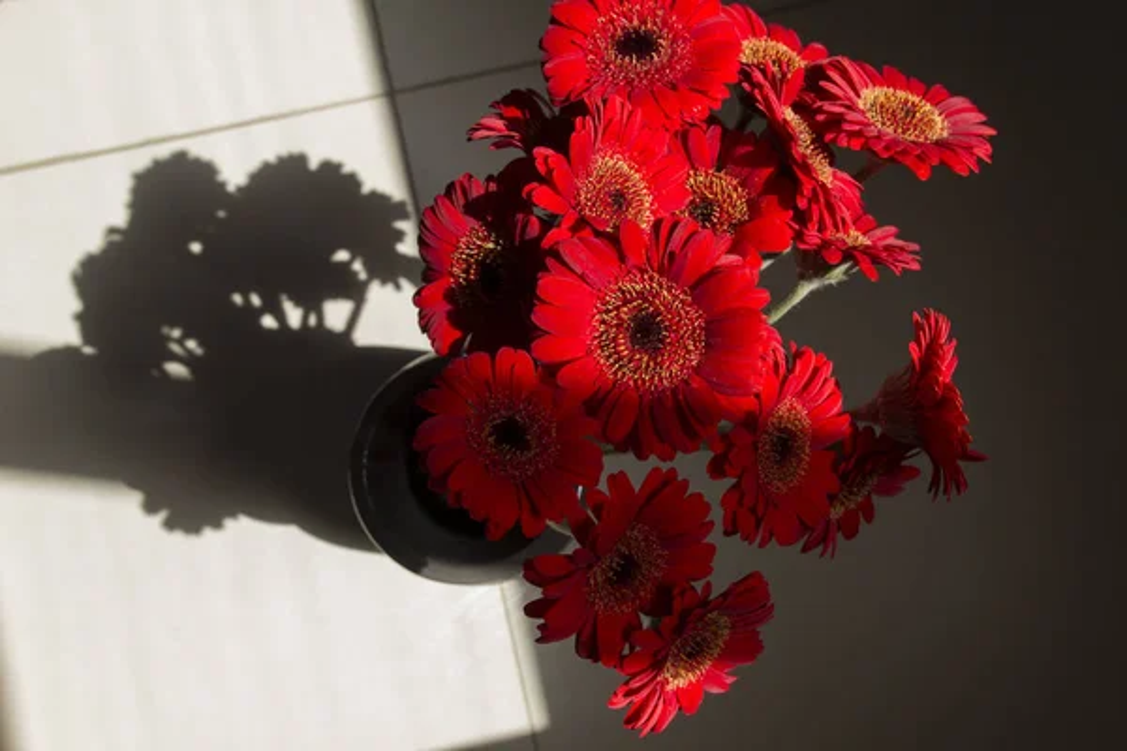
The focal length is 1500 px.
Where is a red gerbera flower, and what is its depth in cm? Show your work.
Pixel: (652, 333)
Endpoints: (562, 243), (722, 410)
Size in the image = sqrt((722 - 562)^2 + (410 - 243)^2) = 231 px
Real size ≈ 9.3 cm
Depth = focal length * real size / size in the image = 1500 * 9.3 / 231 = 60.4 cm
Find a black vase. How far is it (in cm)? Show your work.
Pixel: (416, 504)
Endpoints: (367, 408), (481, 582)
Size in the image = sqrt((481 - 367)^2 + (582 - 408)^2) = 208 px
Real size ≈ 11.6 cm
Depth = focal length * real size / size in the image = 1500 * 11.6 / 208 = 83.7 cm
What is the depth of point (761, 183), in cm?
63.4
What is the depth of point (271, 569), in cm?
94.9
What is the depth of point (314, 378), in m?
0.963
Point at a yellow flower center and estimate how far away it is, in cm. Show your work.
Pixel: (904, 115)
Endpoints: (861, 96), (949, 132)
Size in the image = sqrt((949 - 861)^2 + (132 - 96)^2) = 95 px
Real size ≈ 4.1 cm
Depth = focal length * real size / size in the image = 1500 * 4.1 / 95 = 64.7 cm
